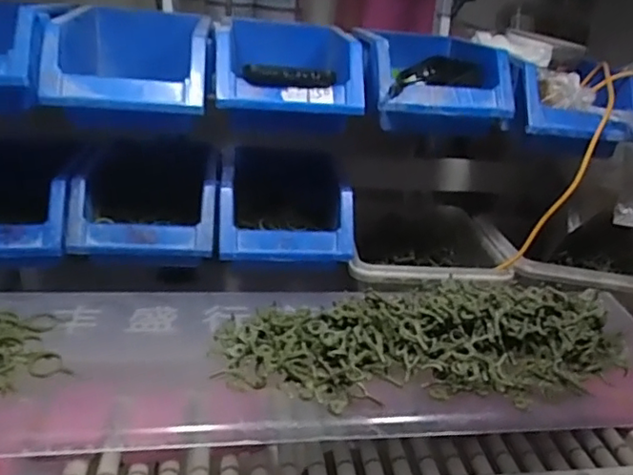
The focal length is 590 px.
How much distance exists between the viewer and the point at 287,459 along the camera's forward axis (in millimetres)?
491

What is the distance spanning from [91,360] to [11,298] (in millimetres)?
107

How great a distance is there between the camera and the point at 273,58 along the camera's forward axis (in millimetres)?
612

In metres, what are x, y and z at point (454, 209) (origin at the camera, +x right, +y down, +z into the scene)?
(0.165, -0.034, 0.699)

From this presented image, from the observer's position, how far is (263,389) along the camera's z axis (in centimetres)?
41.0

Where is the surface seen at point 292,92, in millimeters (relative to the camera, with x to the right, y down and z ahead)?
(-20, -119, 490)

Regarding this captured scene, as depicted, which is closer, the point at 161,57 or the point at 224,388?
the point at 224,388

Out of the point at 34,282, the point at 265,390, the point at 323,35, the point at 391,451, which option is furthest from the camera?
the point at 34,282

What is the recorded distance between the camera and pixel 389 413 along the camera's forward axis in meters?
0.405

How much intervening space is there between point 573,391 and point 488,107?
0.241 m

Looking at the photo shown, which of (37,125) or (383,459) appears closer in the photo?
(383,459)

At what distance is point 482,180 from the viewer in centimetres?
70.4

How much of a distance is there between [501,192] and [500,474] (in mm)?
339

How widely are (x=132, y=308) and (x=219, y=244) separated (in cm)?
9.0

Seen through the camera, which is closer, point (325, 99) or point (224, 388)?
point (224, 388)

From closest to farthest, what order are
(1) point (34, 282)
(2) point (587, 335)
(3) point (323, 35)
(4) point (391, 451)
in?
1. (2) point (587, 335)
2. (4) point (391, 451)
3. (3) point (323, 35)
4. (1) point (34, 282)

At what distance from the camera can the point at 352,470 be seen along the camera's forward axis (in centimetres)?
48.2

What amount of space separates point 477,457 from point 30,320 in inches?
14.76

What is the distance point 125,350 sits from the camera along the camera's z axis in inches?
17.44

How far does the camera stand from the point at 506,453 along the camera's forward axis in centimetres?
50.8

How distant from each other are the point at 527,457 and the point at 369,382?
18.7cm

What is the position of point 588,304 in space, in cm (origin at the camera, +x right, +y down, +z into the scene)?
(22.3, 5.5, 47.4)

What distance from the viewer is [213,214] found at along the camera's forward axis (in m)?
0.535
